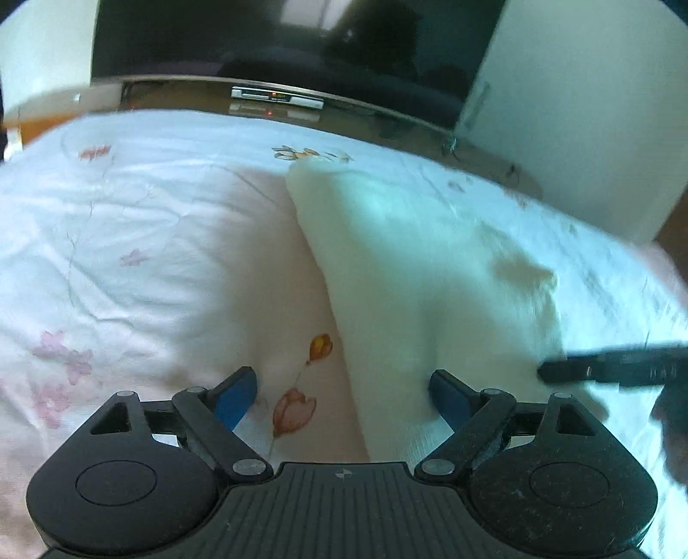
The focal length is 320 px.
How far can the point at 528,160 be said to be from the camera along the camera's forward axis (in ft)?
3.77

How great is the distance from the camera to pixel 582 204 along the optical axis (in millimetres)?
1283

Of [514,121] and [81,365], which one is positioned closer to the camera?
[81,365]

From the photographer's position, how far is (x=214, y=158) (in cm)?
26.3

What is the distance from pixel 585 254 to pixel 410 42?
70.8cm

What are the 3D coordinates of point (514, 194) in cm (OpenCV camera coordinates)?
(31.2, -18.9, 50.8)

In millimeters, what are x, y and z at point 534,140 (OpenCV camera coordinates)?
(815, -675, 1081)

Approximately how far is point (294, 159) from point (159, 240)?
17.9 cm

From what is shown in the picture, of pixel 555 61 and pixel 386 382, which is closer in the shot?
pixel 386 382

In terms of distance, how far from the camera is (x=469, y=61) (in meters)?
0.69

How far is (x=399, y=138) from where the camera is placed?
0.83m

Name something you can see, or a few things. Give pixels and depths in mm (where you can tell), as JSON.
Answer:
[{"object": "dark TV", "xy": [280, 38], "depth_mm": 639}, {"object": "white wall", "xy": [580, 107], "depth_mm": 938}, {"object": "small white garment", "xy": [412, 275]}, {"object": "wooden stand", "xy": [179, 97], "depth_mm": 723}, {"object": "floral bedsheet", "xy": [128, 224], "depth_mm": 171}]

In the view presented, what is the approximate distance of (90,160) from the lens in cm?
21.0

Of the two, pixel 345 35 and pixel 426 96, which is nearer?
pixel 345 35

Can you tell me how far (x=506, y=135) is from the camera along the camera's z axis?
42.43 inches

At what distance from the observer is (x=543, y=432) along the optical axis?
6.5 cm

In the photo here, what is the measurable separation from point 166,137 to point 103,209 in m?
0.15

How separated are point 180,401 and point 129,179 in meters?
0.21
